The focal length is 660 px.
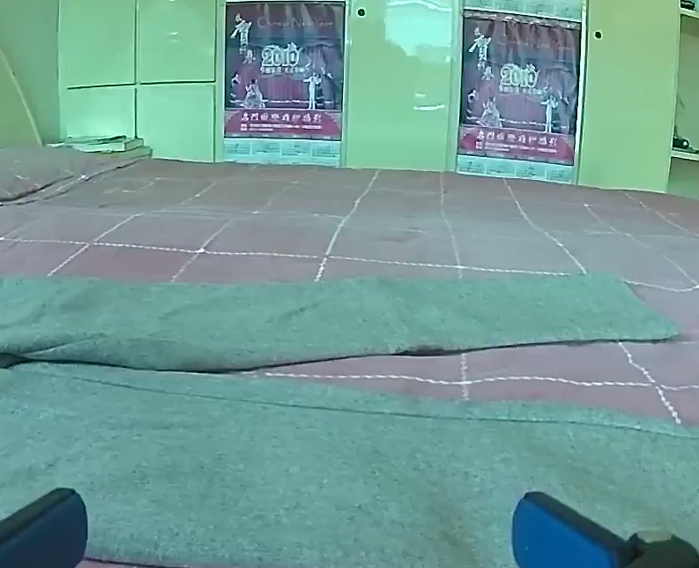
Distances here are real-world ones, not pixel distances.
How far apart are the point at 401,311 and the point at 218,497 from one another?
0.327 metres

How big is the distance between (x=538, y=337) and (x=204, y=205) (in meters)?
0.672

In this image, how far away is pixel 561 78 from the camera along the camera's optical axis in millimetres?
1973

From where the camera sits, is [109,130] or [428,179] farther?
[109,130]

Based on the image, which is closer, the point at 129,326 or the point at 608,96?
the point at 129,326

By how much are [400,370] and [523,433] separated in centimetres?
13.3

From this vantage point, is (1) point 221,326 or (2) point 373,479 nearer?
(2) point 373,479

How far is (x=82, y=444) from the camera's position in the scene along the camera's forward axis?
0.345m

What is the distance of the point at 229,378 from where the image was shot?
43.7 centimetres

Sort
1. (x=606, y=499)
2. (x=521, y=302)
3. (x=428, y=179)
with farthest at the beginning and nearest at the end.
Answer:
(x=428, y=179) > (x=521, y=302) > (x=606, y=499)

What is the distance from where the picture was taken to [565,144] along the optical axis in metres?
2.033

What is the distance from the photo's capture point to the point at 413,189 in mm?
1283

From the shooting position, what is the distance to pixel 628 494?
0.308 m

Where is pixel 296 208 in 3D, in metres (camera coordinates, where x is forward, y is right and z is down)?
(1.058, -0.084, -0.122)

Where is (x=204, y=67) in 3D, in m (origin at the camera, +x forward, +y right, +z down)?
(2.038, -0.461, -0.711)

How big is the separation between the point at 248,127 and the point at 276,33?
12.71 inches

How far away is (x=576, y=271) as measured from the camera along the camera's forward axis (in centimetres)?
75.8

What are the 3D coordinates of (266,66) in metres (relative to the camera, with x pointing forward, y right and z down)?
(2.029, -0.256, -0.699)

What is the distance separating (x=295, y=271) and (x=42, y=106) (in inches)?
66.23

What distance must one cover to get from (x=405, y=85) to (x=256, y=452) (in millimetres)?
1834

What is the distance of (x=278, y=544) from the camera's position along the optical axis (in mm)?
270

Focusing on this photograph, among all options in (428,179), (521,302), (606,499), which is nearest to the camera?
(606,499)

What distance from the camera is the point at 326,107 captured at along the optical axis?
6.747ft
